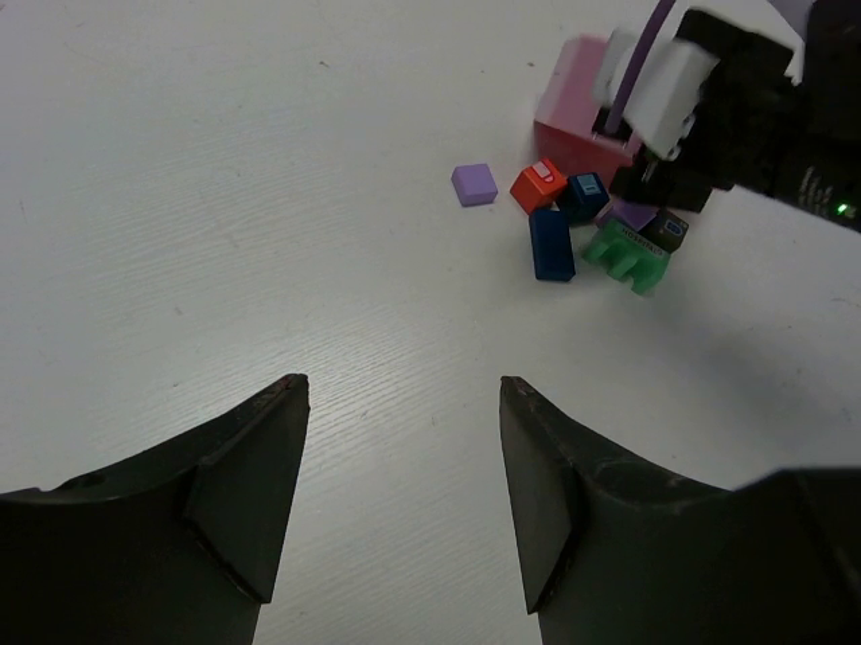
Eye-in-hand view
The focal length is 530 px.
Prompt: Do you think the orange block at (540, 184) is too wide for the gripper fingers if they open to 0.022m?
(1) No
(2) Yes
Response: 2

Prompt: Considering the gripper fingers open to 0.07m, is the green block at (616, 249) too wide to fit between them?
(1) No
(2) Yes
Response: 1

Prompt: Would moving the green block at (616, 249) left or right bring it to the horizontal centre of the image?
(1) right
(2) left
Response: 2

